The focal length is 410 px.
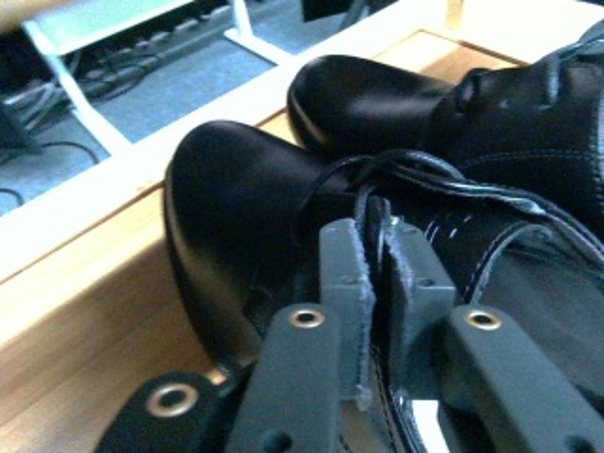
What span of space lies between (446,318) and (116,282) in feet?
0.711

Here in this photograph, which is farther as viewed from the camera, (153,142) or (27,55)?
(27,55)

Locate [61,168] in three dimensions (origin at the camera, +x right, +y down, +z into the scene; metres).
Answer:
(-0.919, -0.221, 1.636)

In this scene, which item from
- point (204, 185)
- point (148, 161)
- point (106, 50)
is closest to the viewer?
point (204, 185)

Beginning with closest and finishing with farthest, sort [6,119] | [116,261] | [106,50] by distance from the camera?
[116,261] → [6,119] → [106,50]

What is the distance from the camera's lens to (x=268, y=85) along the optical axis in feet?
1.141

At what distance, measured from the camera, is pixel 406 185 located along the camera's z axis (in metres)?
0.127

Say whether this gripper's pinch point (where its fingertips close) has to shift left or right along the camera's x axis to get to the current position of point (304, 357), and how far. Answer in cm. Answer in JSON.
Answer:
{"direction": "left", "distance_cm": 1.8}

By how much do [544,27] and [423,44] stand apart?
106 mm

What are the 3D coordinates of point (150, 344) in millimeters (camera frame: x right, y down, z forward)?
(-76, 60, 213)

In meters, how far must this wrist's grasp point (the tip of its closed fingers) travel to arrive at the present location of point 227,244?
0.082

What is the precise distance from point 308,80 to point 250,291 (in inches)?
5.66

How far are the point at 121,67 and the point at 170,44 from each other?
0.901 feet

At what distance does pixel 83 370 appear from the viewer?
21.0cm

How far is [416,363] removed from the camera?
76 mm

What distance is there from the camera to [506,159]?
142mm

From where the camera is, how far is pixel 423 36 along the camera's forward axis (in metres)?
0.358

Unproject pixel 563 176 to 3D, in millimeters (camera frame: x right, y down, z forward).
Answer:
(78, -15, 116)

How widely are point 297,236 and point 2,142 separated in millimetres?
1682

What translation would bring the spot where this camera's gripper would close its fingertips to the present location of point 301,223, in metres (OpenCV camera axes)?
(-0.018, -0.009, 0.035)

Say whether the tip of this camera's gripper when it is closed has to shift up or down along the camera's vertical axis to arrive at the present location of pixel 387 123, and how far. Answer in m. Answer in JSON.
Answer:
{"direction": "up", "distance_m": 0.059}

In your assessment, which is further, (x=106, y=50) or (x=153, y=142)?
(x=106, y=50)

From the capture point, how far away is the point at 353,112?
21.8 cm

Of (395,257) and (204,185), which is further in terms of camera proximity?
(204,185)

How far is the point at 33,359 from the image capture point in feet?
0.719

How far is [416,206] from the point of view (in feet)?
0.408

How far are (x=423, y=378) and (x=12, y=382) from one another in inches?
8.69
